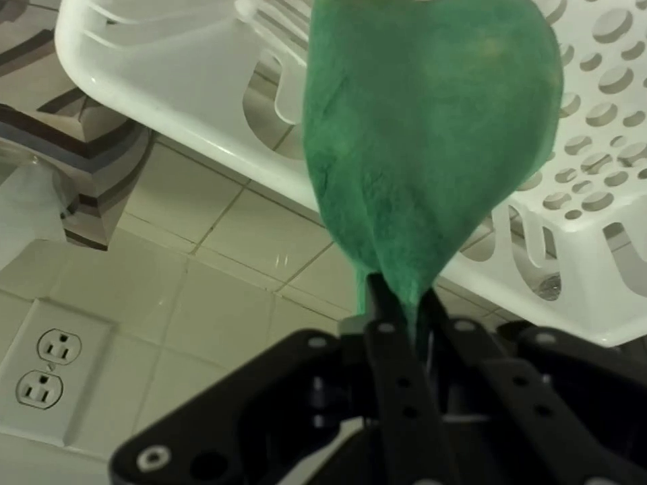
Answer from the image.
How broad is the outlet seen at (58, 345)? [millimetres]
about 33mm

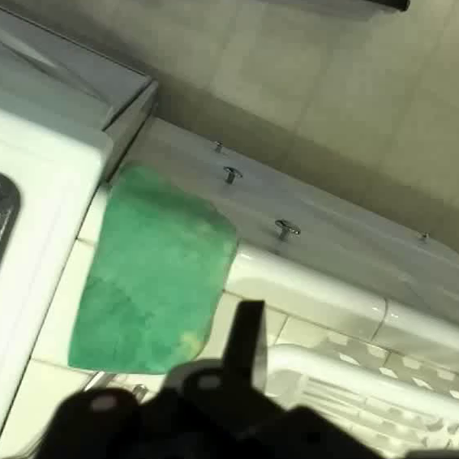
How broad is the green towel? [millimetres]
about 107mm

